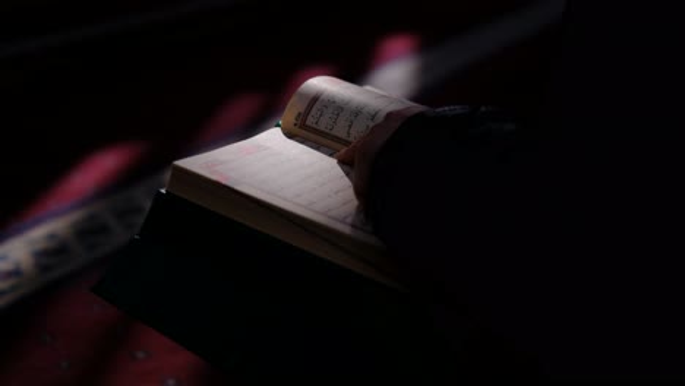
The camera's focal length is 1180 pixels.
how far away is the open book near (299, 176) from the camera in this shot
A rough figure will do. Spell it out.

One hundred eight centimetres.

From end to end, how long is the book page near (286, 179)? A rough figure will do. Spell it out.

Eighteen centimetres.

Along the viewing direction, how far away is the book page near (286, 179)? A rough figure will do. Spell it out.

One hundred seven centimetres.

